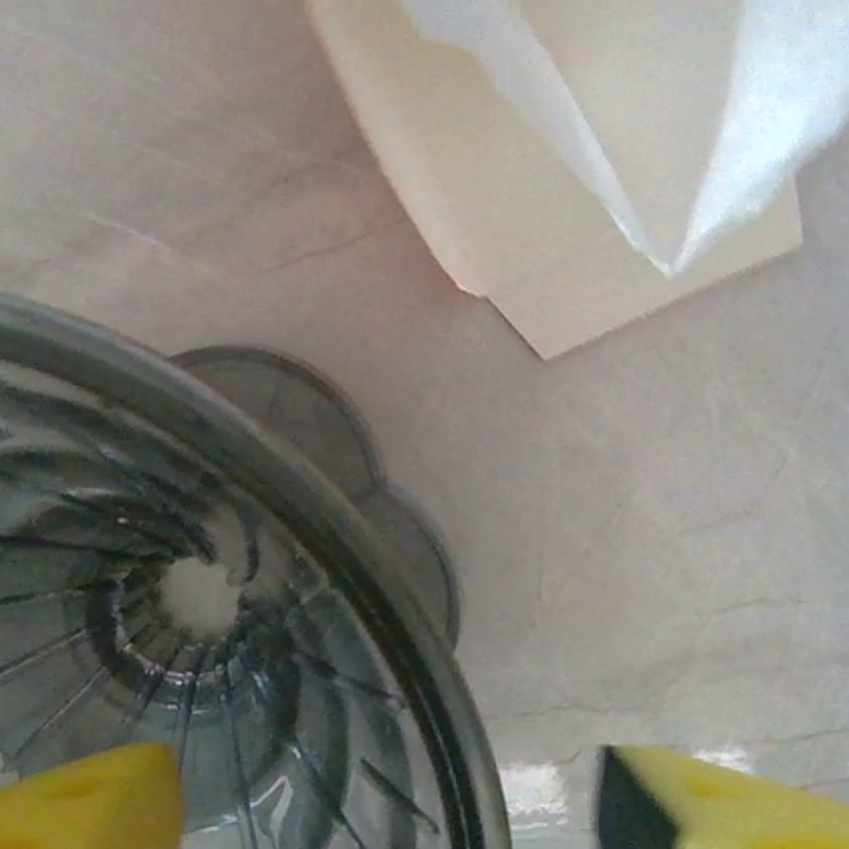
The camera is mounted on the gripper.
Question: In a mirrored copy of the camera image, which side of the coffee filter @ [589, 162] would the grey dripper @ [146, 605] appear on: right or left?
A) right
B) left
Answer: A) right

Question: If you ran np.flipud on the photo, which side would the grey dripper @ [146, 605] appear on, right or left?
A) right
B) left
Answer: B) left

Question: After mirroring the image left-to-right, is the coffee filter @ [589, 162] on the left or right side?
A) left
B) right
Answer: A) left

